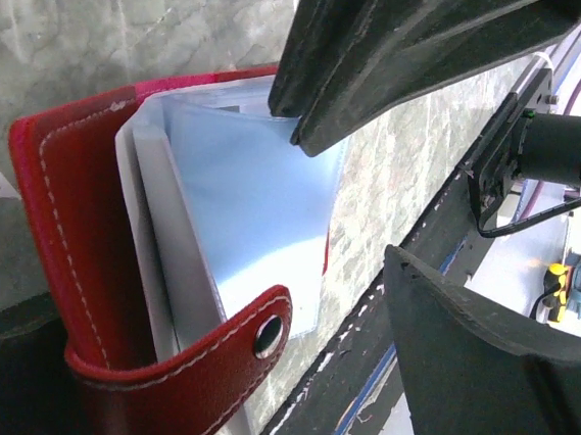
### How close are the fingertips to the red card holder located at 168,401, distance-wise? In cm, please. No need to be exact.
8

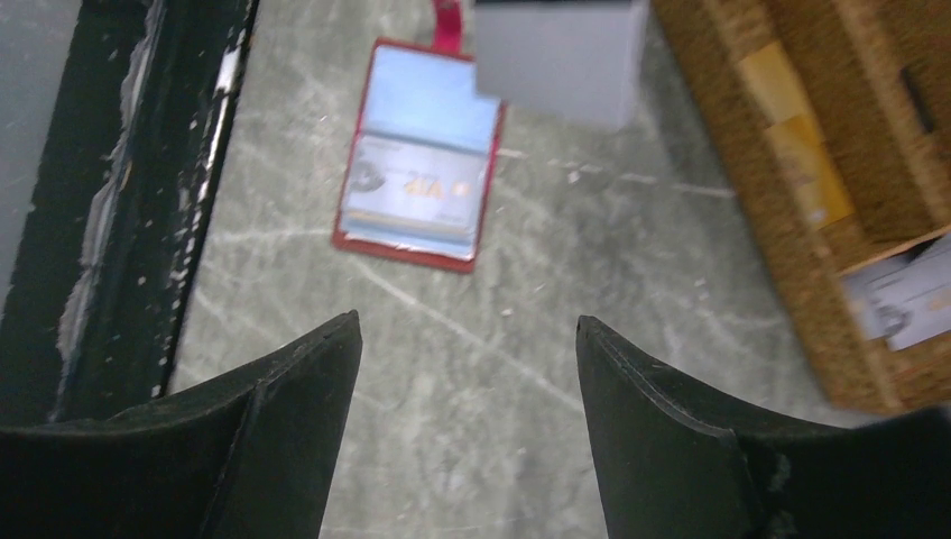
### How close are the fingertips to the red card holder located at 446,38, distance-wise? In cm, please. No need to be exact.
29

